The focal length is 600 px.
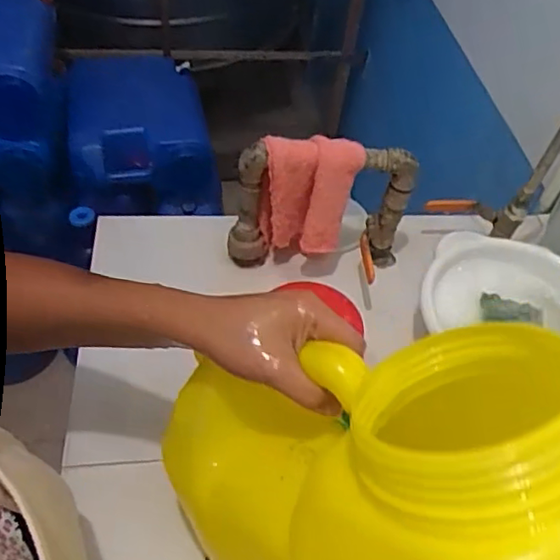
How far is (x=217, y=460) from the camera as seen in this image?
0.41 m

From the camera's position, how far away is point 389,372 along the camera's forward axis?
0.34m

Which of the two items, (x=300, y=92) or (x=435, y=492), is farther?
(x=300, y=92)

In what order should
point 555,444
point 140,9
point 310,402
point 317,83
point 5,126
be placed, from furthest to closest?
point 317,83 > point 140,9 > point 5,126 > point 310,402 > point 555,444

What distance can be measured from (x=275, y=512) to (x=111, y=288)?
18.3 cm

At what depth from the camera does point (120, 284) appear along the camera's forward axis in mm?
409

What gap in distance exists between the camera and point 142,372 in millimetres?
605

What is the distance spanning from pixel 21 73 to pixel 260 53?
0.69 meters

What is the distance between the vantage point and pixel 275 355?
36.6 centimetres

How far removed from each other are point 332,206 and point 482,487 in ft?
1.43

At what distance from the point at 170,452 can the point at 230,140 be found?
1.66 m

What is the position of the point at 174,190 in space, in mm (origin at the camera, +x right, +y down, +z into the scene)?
(-235, -199, 1328)

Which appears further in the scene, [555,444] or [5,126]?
[5,126]

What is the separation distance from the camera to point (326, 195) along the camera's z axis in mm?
636

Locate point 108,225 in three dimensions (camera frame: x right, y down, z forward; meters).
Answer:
(-0.212, -0.067, 0.737)

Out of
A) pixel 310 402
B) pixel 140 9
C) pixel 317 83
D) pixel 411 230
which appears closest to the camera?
pixel 310 402

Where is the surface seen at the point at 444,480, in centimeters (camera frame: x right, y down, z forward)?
(6.7, 8.2, 24.4)

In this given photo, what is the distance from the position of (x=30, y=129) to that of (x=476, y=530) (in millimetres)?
1207

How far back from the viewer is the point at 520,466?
0.23 meters

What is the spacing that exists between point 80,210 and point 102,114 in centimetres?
21.5

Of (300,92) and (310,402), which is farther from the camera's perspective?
(300,92)

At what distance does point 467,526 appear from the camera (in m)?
0.24

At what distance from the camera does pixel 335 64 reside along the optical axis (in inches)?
65.95
